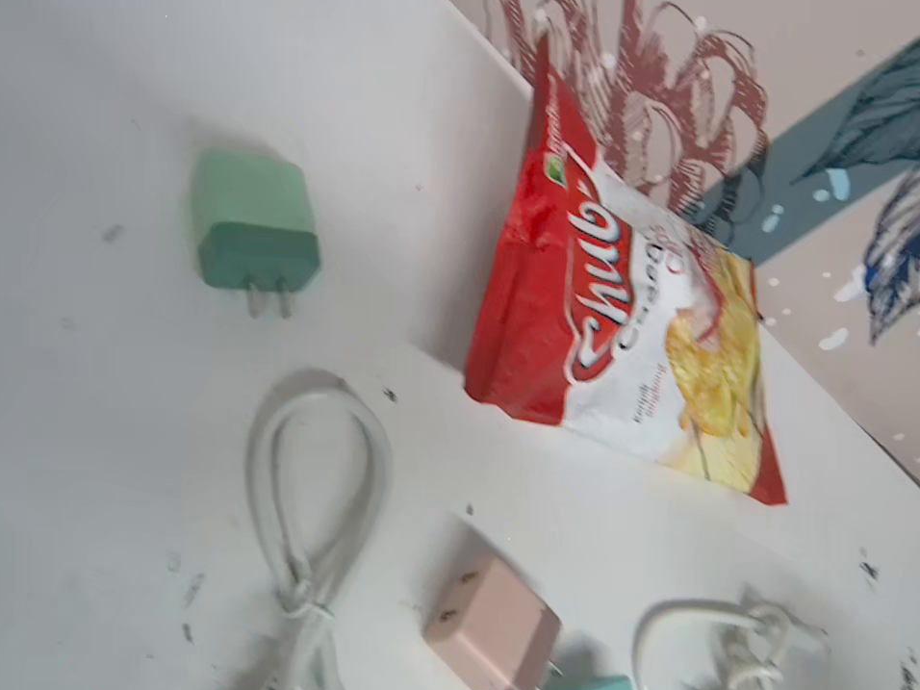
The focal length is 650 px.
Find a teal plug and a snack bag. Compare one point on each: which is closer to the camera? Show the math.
Teal plug: at (253, 217), depth ~ 24.8 cm
Snack bag: at (612, 349), depth ~ 35.0 cm
Comparison: 24.8 < 35.0
Answer: teal plug
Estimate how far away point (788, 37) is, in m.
0.42
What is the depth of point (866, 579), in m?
0.54
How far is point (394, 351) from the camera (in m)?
0.30
